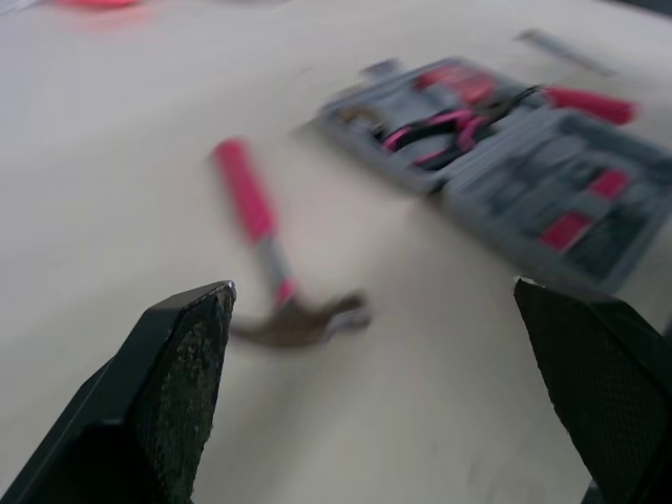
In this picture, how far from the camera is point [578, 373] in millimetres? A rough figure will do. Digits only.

77

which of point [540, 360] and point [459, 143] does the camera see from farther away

point [459, 143]

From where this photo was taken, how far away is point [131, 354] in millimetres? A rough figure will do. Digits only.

63

